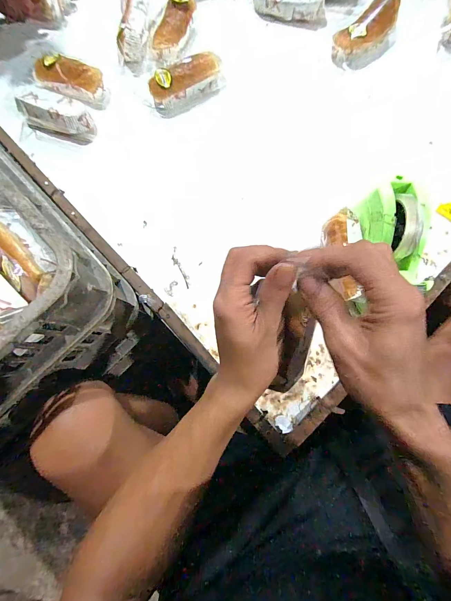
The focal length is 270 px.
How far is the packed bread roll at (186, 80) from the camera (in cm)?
51.7
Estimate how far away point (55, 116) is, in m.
0.480
